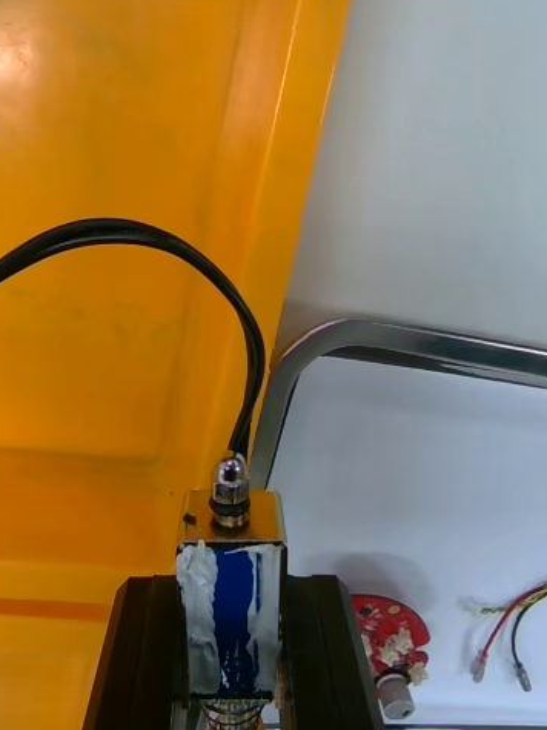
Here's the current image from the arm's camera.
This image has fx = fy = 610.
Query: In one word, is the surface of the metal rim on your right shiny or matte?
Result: Shiny
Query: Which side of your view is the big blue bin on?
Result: The big bin is on the left, but it's yellow-orange rather than blue.
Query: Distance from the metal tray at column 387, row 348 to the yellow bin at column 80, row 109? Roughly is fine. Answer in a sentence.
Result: The actual distance between the yellow bin at column 80, row 109 and the metal tray at column 387, row 348 is close to 0.15 metres.
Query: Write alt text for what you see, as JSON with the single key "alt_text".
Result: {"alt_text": "A robot gripper with a looping black cable above a yellow-orange bin and a metal-rimmed surface holding a red part and some thin wires."}
